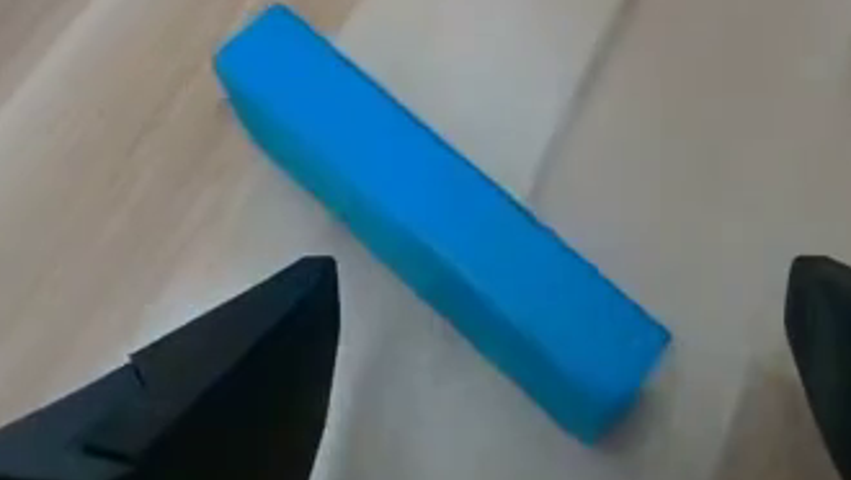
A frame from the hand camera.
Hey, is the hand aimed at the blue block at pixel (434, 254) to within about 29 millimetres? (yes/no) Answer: Yes.
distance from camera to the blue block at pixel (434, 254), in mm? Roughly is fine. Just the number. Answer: 110
